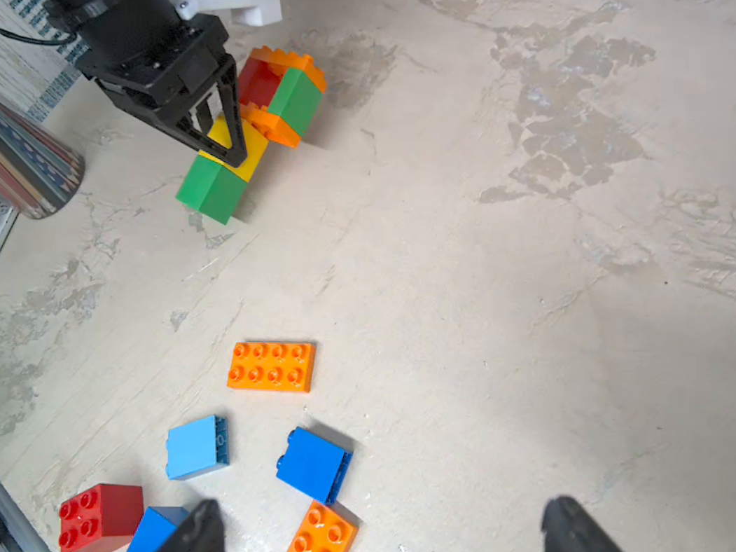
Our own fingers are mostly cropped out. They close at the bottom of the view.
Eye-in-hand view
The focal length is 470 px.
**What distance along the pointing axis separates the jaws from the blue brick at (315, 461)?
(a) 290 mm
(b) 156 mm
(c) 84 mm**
(b) 156 mm

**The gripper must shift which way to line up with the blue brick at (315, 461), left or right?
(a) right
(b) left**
(b) left

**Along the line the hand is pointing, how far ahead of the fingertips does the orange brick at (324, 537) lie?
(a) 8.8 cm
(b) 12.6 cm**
(b) 12.6 cm

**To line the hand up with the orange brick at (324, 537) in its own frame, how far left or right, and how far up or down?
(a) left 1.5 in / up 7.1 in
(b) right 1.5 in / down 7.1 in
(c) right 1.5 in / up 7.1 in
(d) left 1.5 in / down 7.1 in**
(d) left 1.5 in / down 7.1 in

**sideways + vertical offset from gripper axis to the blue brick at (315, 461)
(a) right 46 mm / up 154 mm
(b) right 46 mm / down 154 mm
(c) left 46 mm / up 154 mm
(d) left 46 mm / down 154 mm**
(d) left 46 mm / down 154 mm

